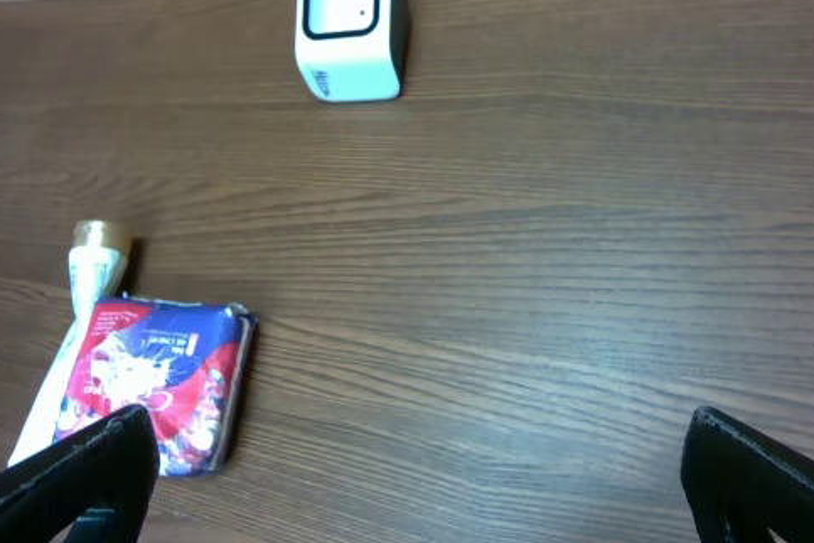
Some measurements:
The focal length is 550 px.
Depth-wise, along the approach, the small white box-shaped scanner lies in front of the fingers by 17 in.
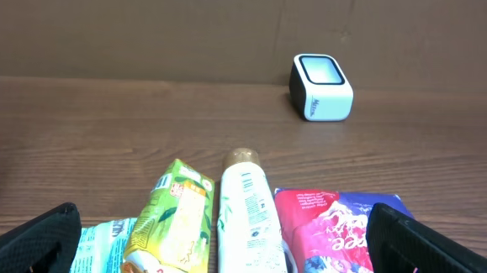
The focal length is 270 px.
Depth-wise, along the approach, the small white box-shaped scanner lies in front of the fingers by 15 in.
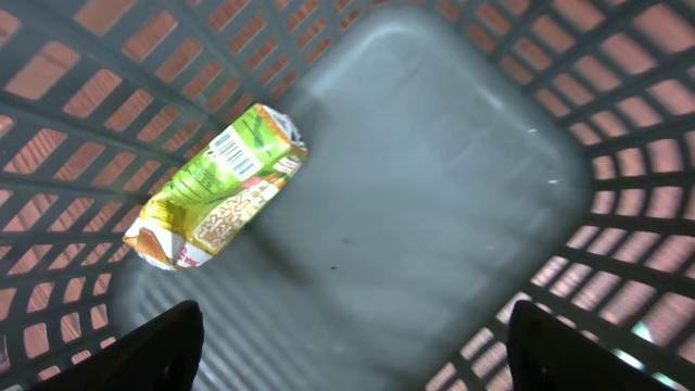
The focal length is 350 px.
Depth-wise, along the approach, the green packet lies in front of the fingers by 6 in.
